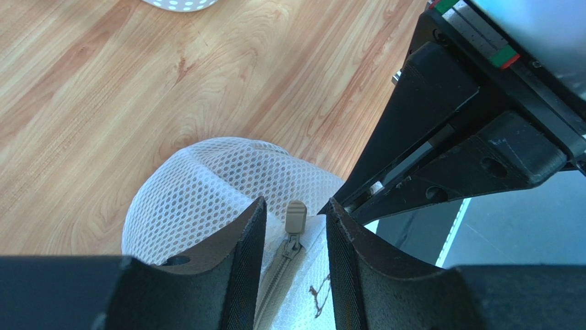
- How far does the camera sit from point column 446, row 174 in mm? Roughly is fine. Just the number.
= 111
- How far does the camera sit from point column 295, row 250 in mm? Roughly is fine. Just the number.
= 145
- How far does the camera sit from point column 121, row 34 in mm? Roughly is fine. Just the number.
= 241
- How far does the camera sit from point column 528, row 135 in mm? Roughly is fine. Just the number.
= 83
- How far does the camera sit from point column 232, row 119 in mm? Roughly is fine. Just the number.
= 274
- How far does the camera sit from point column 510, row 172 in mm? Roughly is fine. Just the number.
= 87
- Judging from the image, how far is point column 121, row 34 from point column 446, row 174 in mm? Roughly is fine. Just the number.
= 264
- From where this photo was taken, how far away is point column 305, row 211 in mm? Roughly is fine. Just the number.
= 148
